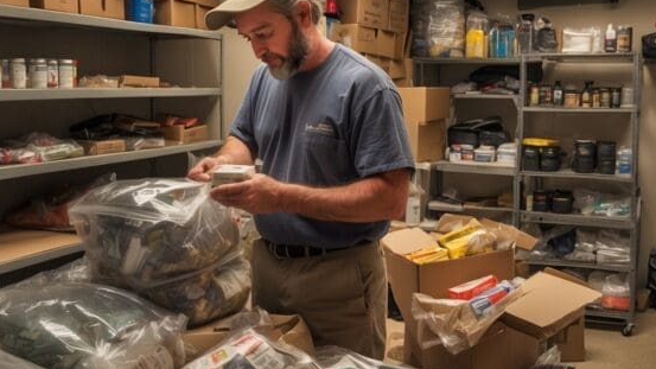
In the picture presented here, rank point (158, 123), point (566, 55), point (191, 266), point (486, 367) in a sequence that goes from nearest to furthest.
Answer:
1. point (191, 266)
2. point (486, 367)
3. point (158, 123)
4. point (566, 55)

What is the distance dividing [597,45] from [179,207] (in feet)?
12.6

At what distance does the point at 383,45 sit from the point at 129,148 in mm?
2204

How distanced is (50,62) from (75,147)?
1.08 feet

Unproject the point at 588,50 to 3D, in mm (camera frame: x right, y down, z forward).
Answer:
(1721, -882, 4691)

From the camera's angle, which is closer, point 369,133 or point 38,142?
point 369,133

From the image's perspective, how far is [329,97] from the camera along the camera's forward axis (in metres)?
1.79

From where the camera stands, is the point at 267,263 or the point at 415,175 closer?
the point at 267,263

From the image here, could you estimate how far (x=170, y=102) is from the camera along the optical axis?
3722 mm

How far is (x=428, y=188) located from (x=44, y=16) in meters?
3.41

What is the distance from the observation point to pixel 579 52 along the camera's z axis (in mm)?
4660

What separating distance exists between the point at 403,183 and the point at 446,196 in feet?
12.3

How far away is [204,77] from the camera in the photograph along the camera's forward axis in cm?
362

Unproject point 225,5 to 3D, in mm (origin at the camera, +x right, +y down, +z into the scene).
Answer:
(-246, -431, 1731)

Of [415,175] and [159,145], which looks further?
[415,175]

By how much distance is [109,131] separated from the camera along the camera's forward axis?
303cm

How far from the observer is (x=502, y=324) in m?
2.24

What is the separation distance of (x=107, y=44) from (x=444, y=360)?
86.3 inches

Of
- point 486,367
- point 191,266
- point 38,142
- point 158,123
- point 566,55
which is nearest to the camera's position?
point 191,266

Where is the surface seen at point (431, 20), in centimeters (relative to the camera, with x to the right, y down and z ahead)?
(74, -117, 512)

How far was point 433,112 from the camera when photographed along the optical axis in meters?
4.90

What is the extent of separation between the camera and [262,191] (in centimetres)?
158

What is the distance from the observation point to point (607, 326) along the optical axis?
463 centimetres
